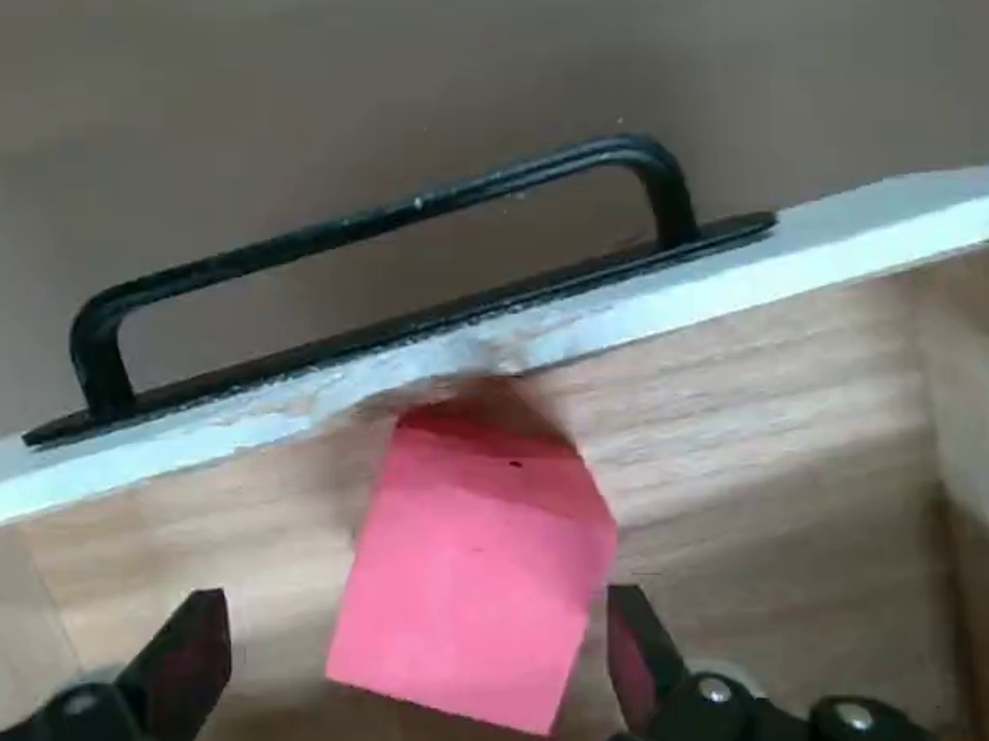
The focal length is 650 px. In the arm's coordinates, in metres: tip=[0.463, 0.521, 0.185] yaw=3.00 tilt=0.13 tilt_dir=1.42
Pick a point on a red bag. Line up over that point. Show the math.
Red bag: at (474, 587)
Where the gripper would land: (424, 590)
Offset right in the picture ≈ 0.012 m
Offset up in the picture ≈ 0.003 m
Picture right, in the arm's axes = (cos(yaw), sin(yaw)) = (cos(3.00), sin(3.00)) = (-0.990, 0.141)
Picture up, in the arm's axes = (-sin(yaw), cos(yaw)) = (-0.141, -0.990)
Move = offset right · picture right + offset up · picture up = 0.012 · (-0.990, 0.141) + 0.003 · (-0.141, -0.990) = (-0.012, -0.001) m
New position = tip + move = (0.463, 0.521) + (-0.012, -0.001) = (0.451, 0.520) m
Length of the move = √((-0.012)² + (-0.001)²) = 0.012 m
Lined up already (within 0.02 m)? 0.012 < 0.02, so yes
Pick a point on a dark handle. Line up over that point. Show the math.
Dark handle: at (371, 225)
Where the gripper would land: (424, 590)
Offset right in the picture ≈ -0.014 m
Offset up in the picture ≈ 0.086 m
Picture right, in the arm's axes = (cos(yaw), sin(yaw)) = (cos(3.00), sin(3.00)) = (-0.990, 0.141)
Picture up, in the arm's axes = (-sin(yaw), cos(yaw)) = (-0.141, -0.990)
Move = offset right · picture right + offset up · picture up = -0.014 · (-0.990, 0.141) + 0.086 · (-0.141, -0.990) = (0.002, -0.087) m
New position = tip + move = (0.463, 0.521) + (0.002, -0.087) = (0.465, 0.434) m
Length of the move = √(0.002² + (-0.087)²) = 0.087 m
Lined up already (within 0.02 m)? 0.087 ≥ 0.02, so no
